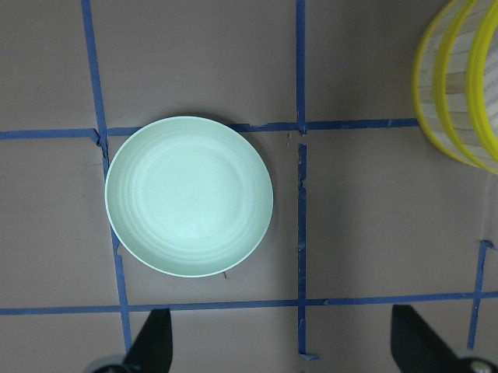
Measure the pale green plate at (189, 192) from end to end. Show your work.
Actual size ≈ 19.8 cm
Edge pixels: (105, 196), (272, 196)
Size in the image = 272 - 105 = 167 px
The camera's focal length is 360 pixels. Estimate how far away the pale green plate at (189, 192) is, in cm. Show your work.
Depth = focal length * actual size / size in the image = 360 * 19.8 / 167 = 42.7 cm
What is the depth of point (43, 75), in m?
0.419
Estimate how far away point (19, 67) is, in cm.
41.7
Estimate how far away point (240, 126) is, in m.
0.436
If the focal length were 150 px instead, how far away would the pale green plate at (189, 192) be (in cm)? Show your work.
Depth = focal length * actual size / size in the image = 150 * 19.8 / 167 = 17.8 cm
